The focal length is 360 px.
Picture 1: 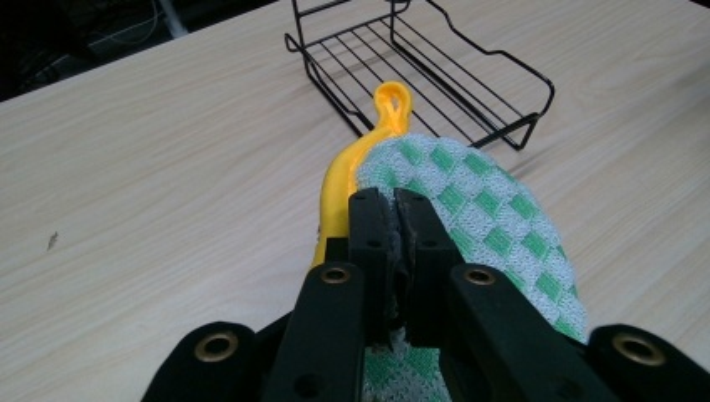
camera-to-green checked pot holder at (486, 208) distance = 146 millimeters.
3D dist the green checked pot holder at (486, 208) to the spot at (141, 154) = 317 millimeters.
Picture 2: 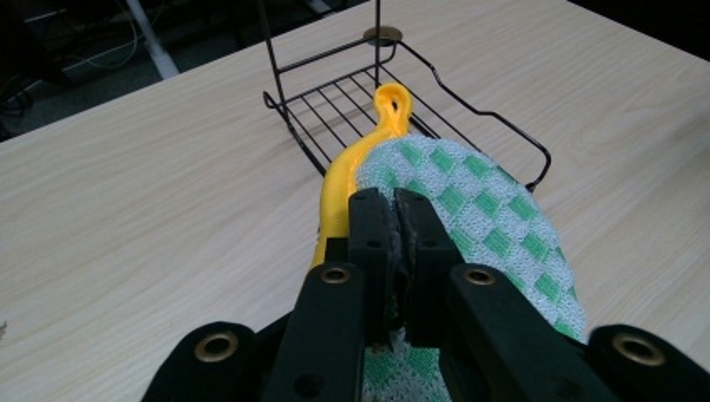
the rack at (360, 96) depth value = 388 millimeters.
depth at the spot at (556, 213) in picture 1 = 274 millimeters.
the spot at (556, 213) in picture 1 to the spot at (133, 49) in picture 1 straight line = 1867 millimeters.
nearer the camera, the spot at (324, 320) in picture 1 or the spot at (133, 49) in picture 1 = The spot at (324, 320) in picture 1.
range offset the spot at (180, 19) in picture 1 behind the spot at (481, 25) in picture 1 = 1198 millimeters.
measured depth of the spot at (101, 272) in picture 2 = 279 millimeters.
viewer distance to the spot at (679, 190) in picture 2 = 301 millimeters.
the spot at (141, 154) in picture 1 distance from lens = 334 millimeters.
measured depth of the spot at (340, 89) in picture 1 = 361 millimeters.
